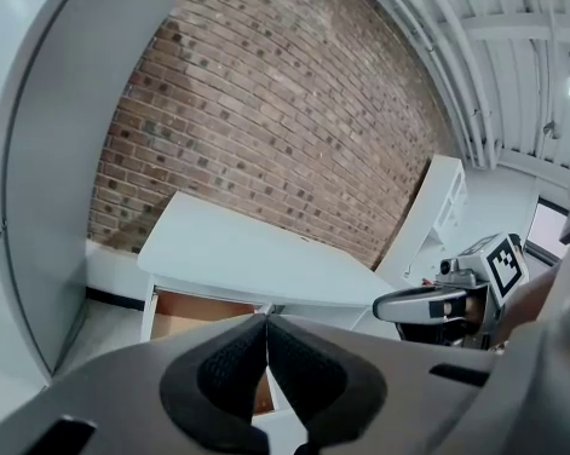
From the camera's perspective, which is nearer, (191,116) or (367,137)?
(191,116)

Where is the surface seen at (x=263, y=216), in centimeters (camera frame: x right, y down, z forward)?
(-11.8, -6.3, 99.4)

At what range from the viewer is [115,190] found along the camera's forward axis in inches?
24.21

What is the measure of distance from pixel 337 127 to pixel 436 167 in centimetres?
119.3

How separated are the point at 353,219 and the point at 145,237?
1.324m

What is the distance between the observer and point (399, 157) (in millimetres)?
1327

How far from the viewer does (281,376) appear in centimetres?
8.5

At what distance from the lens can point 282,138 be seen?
871mm

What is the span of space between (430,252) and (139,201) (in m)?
2.708

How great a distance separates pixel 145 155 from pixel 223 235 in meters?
0.514

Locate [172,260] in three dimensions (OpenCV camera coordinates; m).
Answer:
(-0.217, 0.065, 0.316)

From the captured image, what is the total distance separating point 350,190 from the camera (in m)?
1.208

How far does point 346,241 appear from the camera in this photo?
139.6 cm

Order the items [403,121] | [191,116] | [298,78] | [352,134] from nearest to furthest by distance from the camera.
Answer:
[191,116] → [298,78] → [352,134] → [403,121]

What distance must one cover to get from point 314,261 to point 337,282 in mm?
145

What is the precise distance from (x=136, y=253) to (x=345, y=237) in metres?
1.354

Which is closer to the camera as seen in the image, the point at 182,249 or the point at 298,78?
the point at 182,249

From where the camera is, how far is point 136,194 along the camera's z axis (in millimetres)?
666

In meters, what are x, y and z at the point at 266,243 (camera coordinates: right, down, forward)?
(-0.070, 0.064, 0.708)

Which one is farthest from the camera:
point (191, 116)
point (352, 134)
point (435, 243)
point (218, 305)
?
point (435, 243)

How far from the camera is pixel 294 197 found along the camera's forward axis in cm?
103.8

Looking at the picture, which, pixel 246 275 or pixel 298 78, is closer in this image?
pixel 246 275

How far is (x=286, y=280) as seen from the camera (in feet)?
1.627
